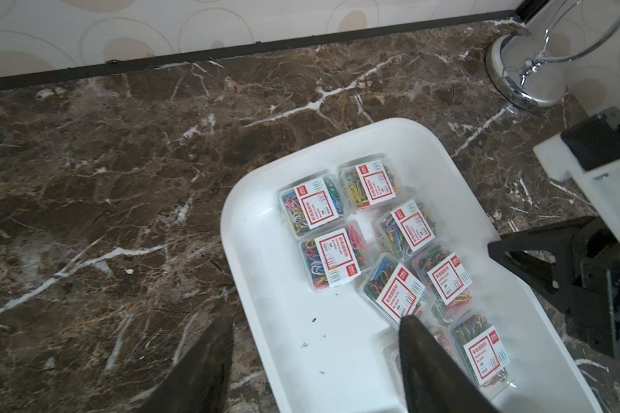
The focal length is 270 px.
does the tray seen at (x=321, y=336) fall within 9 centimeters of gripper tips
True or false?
false

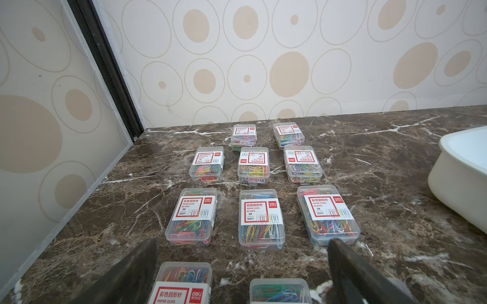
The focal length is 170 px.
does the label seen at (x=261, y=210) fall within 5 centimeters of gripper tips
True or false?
false

